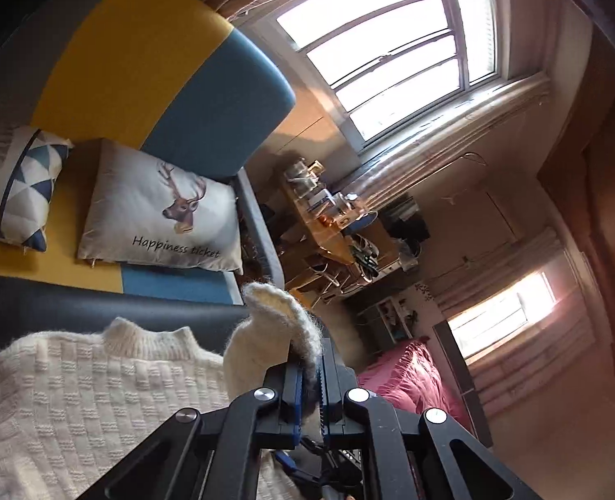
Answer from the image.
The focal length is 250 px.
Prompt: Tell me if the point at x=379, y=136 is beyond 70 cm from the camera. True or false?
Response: True.

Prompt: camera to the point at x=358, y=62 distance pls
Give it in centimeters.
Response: 99.7 cm.

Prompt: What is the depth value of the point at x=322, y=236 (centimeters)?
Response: 124.4 cm.

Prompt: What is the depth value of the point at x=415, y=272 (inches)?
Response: 111.9 in.

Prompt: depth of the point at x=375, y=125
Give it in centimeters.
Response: 145.0 cm.

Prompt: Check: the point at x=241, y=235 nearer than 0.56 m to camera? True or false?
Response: False.

